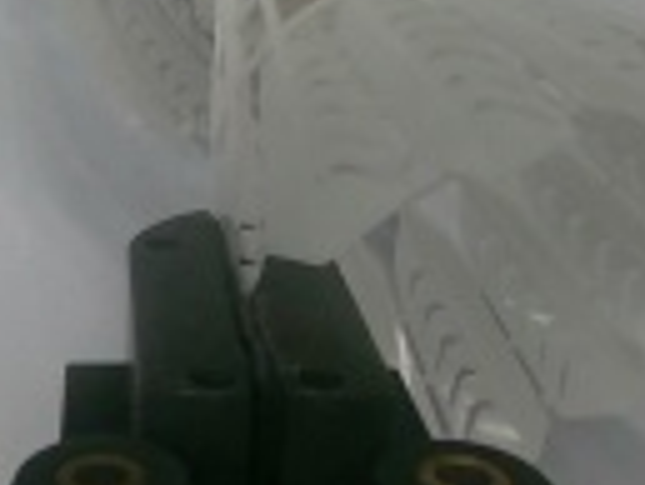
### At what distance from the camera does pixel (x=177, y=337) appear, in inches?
Around 3.4in

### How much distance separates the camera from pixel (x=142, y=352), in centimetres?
Around 8.4cm

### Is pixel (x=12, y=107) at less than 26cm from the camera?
Yes

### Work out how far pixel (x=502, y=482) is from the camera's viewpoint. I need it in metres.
Around 0.075m

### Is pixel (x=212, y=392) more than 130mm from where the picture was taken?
No

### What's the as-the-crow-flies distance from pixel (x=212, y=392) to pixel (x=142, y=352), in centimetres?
Around 0.8cm

